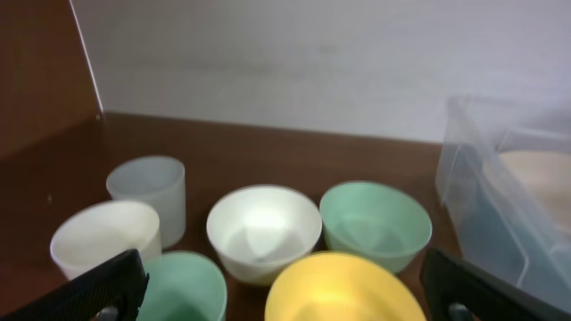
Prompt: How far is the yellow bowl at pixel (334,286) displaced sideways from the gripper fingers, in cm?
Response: 4.4 cm right, approximately.

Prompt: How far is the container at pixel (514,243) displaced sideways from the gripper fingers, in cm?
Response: 17.2 cm right, approximately.

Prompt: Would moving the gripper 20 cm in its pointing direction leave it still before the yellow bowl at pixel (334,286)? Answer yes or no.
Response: No

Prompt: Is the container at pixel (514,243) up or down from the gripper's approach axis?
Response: It's down.

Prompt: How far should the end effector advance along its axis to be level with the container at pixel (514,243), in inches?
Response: Approximately 3.8 in.

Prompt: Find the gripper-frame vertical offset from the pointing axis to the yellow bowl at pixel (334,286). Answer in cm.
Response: It's 14.8 cm down in the gripper's frame.

